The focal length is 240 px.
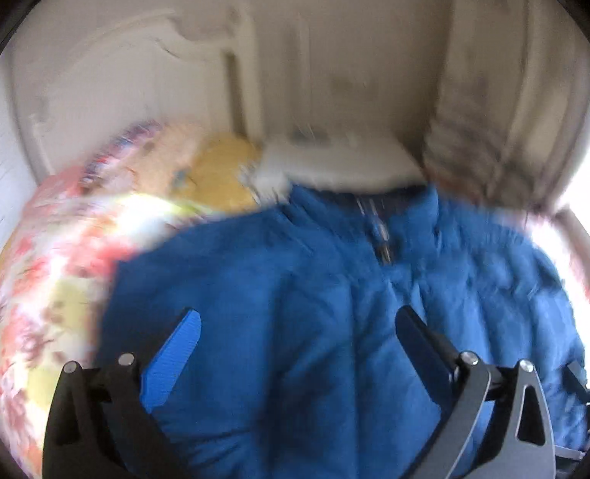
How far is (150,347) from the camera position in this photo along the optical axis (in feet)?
0.24

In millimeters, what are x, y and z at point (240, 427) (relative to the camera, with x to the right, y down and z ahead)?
(-35, 117, 110)

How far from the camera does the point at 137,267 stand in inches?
8.03

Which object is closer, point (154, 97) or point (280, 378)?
point (280, 378)

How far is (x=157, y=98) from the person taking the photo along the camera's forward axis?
2.363 ft

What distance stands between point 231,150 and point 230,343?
0.72 m

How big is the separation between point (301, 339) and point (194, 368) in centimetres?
7.9

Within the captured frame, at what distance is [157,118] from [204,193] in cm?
55.0

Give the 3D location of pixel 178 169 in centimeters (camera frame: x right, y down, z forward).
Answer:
(-36.2, -21.9, 64.7)

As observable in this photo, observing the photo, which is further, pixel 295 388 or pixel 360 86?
pixel 360 86

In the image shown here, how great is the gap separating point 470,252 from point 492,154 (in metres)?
0.49

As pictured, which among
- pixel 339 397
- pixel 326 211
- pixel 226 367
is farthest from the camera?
pixel 326 211

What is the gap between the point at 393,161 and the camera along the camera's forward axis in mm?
658

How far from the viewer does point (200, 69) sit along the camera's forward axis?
2.169 ft

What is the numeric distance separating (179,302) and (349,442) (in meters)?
0.17

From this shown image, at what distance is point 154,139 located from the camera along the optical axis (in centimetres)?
68.2

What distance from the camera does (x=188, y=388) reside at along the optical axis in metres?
0.12

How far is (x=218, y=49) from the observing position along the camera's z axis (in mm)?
613

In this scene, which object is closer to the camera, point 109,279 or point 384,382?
point 384,382

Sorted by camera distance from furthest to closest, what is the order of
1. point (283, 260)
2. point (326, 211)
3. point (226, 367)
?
point (326, 211), point (283, 260), point (226, 367)

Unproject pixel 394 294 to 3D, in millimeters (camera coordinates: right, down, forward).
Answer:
(78, 43, 170)

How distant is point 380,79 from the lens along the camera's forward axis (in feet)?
2.32

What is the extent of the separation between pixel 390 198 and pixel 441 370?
0.680 feet
